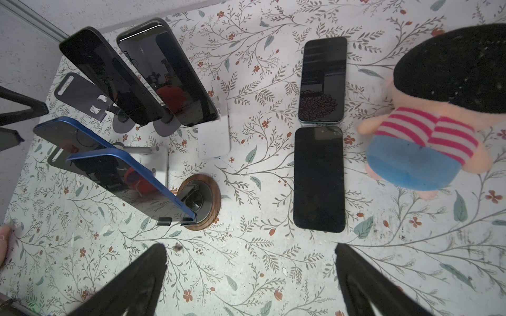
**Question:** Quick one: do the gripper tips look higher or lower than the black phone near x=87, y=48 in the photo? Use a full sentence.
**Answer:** The gripper tips are lower in the photo.

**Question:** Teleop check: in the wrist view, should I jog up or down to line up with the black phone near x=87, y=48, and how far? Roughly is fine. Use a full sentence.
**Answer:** The up/down offset of the black phone near x=87, y=48 from the tool axis, in the gripper's own frame, is 98 mm up.

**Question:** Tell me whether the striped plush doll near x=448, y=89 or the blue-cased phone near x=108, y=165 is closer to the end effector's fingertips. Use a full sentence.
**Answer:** The fingertips lie closer to one of the striped plush doll near x=448, y=89 and the blue-cased phone near x=108, y=165: the blue-cased phone.

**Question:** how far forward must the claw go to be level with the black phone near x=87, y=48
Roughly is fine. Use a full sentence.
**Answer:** The along-axis distance from the fingertips to the black phone near x=87, y=48 works out to 225 mm.

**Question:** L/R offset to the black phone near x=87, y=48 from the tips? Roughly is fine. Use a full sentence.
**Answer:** The lateral shift required before the jaws line up with the black phone near x=87, y=48 is 228 mm to the left.

